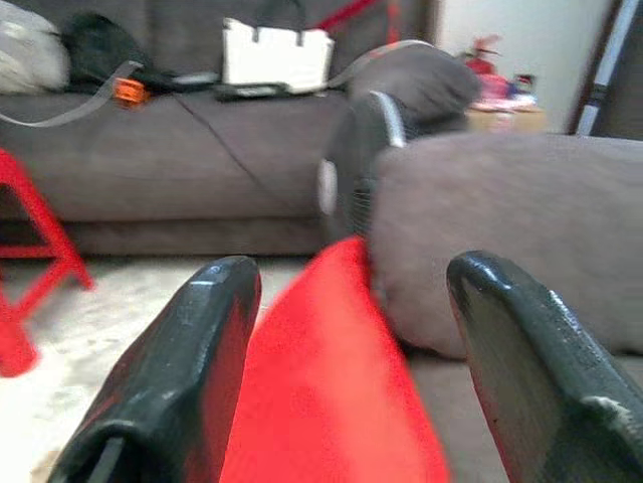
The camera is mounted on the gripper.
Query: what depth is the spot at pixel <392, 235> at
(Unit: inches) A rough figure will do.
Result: 15 in.
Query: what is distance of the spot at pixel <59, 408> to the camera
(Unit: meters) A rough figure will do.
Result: 0.80 m.
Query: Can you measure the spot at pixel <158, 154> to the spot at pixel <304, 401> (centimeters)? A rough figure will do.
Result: 76 cm.
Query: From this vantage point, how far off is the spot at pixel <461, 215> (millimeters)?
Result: 367 mm.
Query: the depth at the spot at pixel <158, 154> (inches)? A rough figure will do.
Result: 36 in.
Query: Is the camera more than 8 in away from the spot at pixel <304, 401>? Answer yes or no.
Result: Yes.
